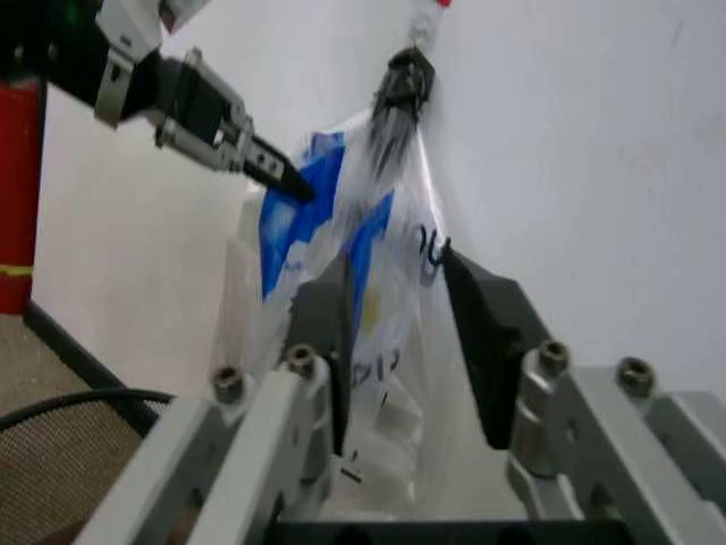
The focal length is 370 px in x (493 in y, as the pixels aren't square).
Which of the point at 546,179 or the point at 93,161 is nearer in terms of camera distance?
the point at 546,179

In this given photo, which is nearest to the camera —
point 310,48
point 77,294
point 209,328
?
point 310,48

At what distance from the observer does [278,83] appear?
551mm

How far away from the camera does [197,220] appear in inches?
24.78

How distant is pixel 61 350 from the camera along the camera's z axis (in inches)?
31.64

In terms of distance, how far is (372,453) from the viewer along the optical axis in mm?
459

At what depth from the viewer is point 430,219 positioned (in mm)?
426

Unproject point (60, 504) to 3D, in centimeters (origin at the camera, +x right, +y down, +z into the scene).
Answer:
(-46.3, 26.5, 56.1)

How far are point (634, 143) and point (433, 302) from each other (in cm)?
24.5

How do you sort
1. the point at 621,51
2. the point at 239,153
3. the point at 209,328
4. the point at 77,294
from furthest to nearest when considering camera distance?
1. the point at 77,294
2. the point at 209,328
3. the point at 621,51
4. the point at 239,153

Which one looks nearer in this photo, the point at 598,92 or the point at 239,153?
the point at 239,153

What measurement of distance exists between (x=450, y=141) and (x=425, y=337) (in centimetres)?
18.6

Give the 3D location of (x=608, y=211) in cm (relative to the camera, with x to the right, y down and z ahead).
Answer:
(27.1, -5.2, 40.0)

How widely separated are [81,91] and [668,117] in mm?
505

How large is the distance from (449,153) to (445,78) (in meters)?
0.07

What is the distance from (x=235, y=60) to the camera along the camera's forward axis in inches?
22.83

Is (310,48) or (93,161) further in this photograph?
(93,161)

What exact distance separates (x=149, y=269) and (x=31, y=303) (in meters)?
0.42

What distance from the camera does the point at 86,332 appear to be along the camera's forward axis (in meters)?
0.77

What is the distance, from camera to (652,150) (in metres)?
0.38

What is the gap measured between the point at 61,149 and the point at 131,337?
1.139 feet

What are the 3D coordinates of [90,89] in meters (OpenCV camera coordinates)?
(-0.155, -0.080, 0.209)

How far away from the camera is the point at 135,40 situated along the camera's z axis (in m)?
0.20
